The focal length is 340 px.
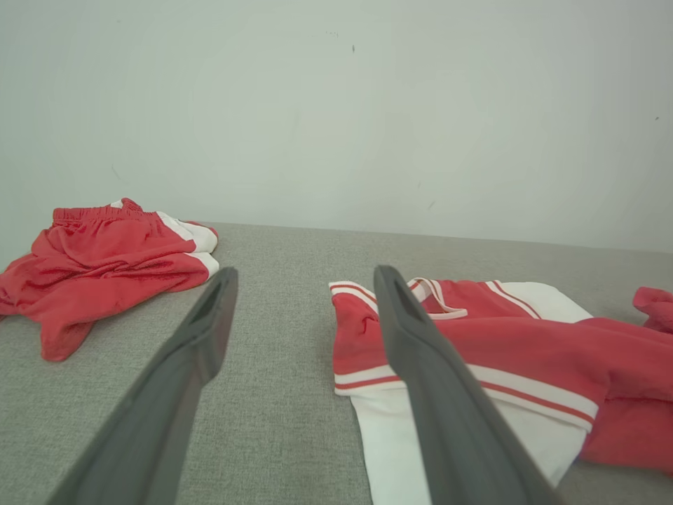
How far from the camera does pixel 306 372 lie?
0.237m

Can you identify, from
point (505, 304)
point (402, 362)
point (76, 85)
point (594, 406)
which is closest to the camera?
point (402, 362)

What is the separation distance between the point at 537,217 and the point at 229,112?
23.95 inches

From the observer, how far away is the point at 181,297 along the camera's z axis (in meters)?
0.291

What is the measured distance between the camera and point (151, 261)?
0.946ft

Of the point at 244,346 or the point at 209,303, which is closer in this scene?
the point at 209,303

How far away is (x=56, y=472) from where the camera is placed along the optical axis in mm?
160

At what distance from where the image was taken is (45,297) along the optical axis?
23.6 cm

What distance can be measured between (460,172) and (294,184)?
0.993 feet

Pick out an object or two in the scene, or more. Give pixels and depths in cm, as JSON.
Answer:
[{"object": "jersey", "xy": [526, 365], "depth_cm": 21.2}, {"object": "shorts", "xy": [98, 266], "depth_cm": 27.7}]

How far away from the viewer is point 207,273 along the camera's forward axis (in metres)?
0.311

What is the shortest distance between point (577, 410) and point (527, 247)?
346 mm

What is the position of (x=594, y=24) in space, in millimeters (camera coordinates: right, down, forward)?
(413, -366, 568)

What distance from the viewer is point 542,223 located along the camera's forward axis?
2.302ft

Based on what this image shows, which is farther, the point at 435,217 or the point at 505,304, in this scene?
the point at 435,217

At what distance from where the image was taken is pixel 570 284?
40.4 centimetres

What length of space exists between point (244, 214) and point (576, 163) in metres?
0.622

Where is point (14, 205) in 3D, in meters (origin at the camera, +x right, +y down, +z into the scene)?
(-0.603, -0.090, 0.566)
